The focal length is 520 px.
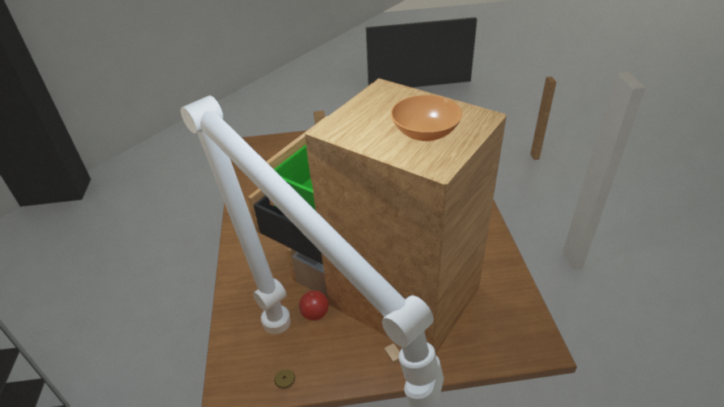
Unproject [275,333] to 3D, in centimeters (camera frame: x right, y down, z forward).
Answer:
(-22.2, 33.7, 134.4)

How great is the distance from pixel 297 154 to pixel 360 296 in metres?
0.39

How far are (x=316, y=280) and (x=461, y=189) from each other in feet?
1.85

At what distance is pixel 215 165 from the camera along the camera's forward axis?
1082mm

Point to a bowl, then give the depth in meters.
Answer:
(426, 117), 1.067 meters

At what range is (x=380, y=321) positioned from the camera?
1308 millimetres

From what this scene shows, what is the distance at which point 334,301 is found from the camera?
138.3 centimetres

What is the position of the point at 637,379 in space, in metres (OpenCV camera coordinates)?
(1.158, 0.737, 2.186)

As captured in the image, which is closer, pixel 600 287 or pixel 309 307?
pixel 309 307

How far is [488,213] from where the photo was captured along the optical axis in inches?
48.54

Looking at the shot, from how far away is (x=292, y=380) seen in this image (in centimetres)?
123.8

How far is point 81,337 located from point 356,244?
75.82 inches

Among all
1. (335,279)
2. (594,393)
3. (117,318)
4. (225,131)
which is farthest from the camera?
(117,318)

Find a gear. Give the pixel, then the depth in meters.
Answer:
(284,382), 1.236 meters

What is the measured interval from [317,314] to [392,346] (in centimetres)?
20.5

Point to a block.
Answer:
[392,353]

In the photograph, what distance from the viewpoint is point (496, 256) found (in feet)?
5.00

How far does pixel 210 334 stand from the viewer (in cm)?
135.7

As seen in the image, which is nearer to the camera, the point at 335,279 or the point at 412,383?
the point at 412,383

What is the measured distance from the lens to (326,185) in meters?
1.11
